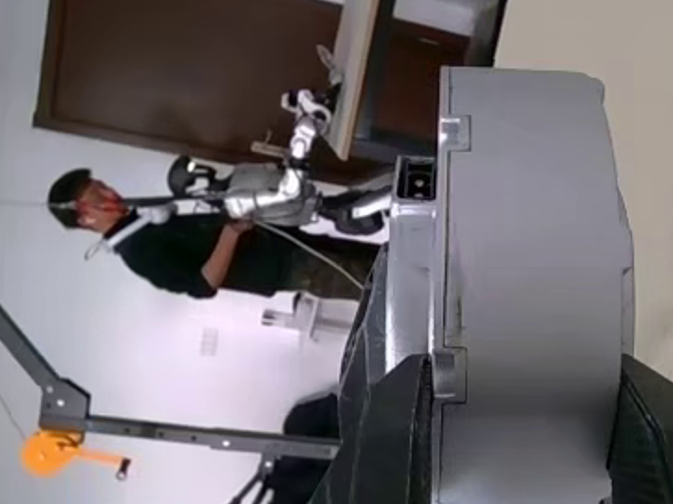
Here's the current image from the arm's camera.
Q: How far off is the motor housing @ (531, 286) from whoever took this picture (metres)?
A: 0.086
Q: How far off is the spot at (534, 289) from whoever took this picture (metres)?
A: 0.086
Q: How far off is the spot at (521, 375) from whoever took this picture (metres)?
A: 0.085
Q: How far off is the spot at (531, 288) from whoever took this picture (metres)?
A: 0.086
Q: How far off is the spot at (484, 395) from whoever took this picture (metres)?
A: 0.086
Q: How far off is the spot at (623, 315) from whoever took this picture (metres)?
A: 0.085
